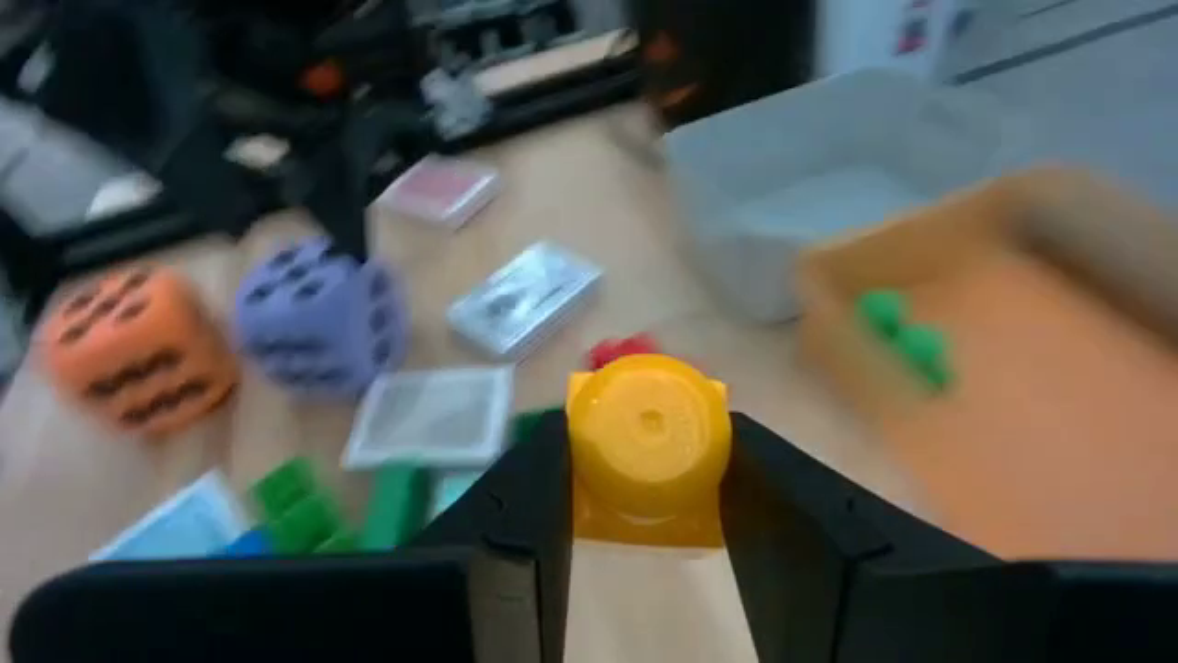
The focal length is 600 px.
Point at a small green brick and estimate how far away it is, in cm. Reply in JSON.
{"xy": [288, 485], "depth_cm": 31.0}
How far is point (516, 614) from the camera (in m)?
0.047
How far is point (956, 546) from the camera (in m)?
0.061
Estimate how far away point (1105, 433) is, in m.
0.300
